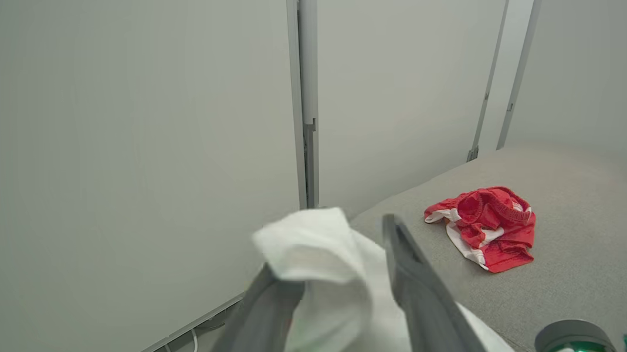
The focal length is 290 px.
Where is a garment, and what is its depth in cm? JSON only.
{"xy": [490, 217], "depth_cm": 48.7}
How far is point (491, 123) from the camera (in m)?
1.416
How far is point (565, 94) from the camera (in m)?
1.164
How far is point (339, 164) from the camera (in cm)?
86.4
